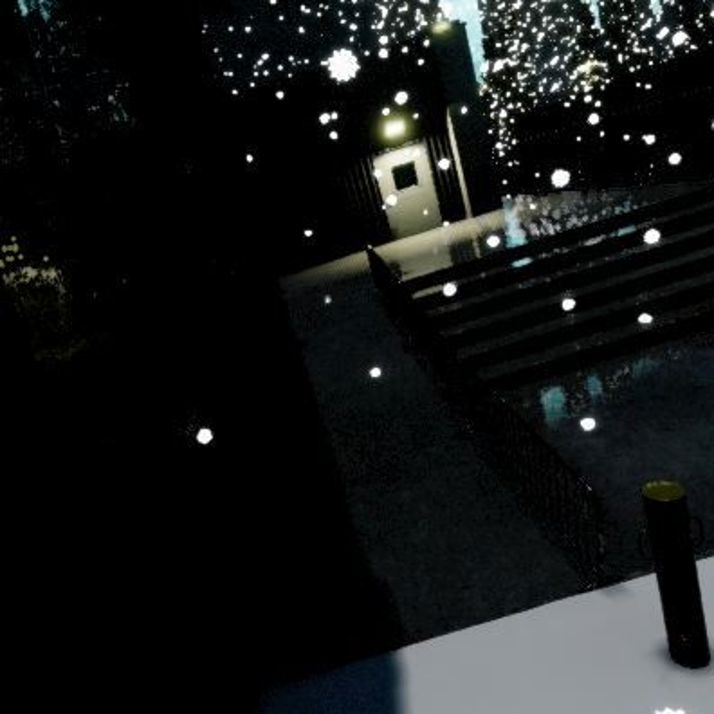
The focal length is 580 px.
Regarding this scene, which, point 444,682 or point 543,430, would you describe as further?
point 543,430

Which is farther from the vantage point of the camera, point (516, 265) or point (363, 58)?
point (363, 58)

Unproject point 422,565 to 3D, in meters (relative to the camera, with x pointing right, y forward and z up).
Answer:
(0.54, 5.12, -1.79)

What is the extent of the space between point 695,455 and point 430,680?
11.7 ft

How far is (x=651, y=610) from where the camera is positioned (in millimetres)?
4246

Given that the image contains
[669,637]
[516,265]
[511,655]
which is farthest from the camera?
[516,265]

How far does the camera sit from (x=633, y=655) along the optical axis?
394 cm

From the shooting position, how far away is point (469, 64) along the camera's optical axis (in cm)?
1593

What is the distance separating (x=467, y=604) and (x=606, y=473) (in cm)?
221

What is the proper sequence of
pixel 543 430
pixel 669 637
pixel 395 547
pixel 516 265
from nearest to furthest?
pixel 669 637 → pixel 395 547 → pixel 543 430 → pixel 516 265

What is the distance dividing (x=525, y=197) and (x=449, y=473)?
14.2 metres

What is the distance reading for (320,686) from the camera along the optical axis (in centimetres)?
421

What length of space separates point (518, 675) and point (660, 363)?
549cm

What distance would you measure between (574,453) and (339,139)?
12.2 m

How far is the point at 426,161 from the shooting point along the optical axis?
54.5 ft

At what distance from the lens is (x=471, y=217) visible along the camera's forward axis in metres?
17.0

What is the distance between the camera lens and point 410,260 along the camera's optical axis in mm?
12632

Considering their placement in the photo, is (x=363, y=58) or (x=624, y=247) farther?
(x=363, y=58)

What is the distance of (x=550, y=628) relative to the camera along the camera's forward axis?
4.28 metres

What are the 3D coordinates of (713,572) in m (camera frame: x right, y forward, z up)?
(2.48, 4.45, -1.51)

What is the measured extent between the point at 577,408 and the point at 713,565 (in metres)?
3.12

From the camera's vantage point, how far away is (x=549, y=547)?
16.6ft

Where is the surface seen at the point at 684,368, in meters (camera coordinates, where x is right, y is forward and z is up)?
(4.07, 7.85, -0.13)
